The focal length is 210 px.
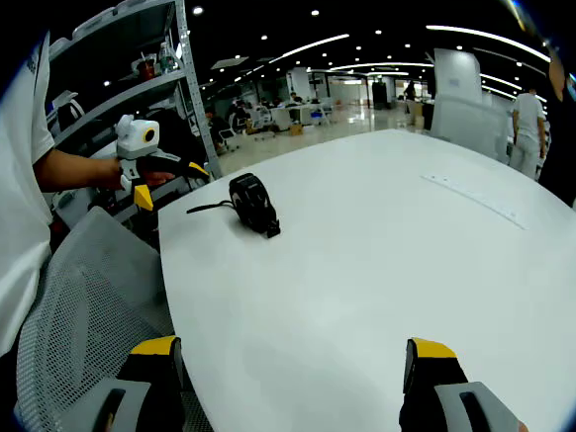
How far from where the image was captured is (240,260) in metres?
0.30

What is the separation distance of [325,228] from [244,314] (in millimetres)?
179

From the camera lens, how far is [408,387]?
0.06 meters

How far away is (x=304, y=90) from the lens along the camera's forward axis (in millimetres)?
5419

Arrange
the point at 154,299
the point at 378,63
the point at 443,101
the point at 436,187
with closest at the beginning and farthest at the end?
the point at 154,299, the point at 436,187, the point at 443,101, the point at 378,63

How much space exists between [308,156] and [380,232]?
1.531 ft

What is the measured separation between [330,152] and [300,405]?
69.0 centimetres

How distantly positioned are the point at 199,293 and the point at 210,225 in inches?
7.15

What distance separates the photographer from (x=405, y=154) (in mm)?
565

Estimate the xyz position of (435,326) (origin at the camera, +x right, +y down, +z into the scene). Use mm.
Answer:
(144, 104, 145)

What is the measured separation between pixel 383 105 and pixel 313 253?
6.28 meters

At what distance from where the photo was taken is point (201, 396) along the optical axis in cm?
12.8

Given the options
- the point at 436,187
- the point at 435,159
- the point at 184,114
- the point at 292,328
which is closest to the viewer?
the point at 292,328

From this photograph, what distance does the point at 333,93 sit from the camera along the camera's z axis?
532.7 cm

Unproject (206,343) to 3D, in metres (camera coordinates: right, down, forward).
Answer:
(-0.088, 0.132, 0.178)

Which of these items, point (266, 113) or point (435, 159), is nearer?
point (435, 159)

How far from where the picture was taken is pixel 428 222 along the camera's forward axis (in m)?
0.27

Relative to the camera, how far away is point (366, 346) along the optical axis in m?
0.15

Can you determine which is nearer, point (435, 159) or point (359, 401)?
point (359, 401)

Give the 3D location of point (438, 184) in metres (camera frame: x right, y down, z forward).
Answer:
(0.323, -0.076, 0.364)

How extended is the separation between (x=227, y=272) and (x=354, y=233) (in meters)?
0.19

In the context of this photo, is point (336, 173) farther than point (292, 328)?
Yes

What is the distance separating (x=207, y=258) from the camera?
32.2cm
